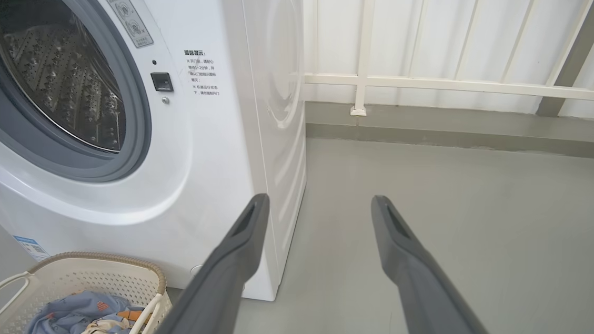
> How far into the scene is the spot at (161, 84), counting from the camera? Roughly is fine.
~29 centimetres
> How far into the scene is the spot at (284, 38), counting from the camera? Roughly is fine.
~41 centimetres
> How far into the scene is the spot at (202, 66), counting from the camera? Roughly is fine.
~26 centimetres
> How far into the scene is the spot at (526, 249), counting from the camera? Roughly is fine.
~58 centimetres
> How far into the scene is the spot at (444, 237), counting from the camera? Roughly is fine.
~63 centimetres
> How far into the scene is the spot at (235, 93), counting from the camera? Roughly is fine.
~27 centimetres
